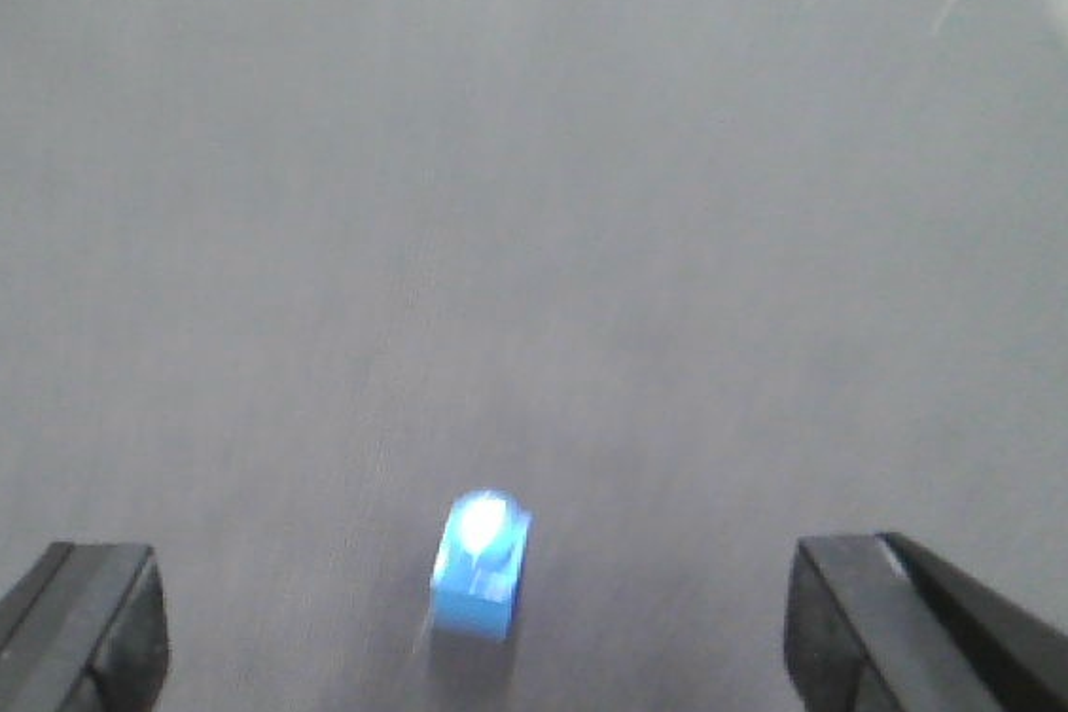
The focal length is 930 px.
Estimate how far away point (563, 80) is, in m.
0.640
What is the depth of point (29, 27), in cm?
66.0
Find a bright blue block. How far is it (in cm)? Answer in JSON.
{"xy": [480, 559], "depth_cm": 35.7}
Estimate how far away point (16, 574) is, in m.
0.389
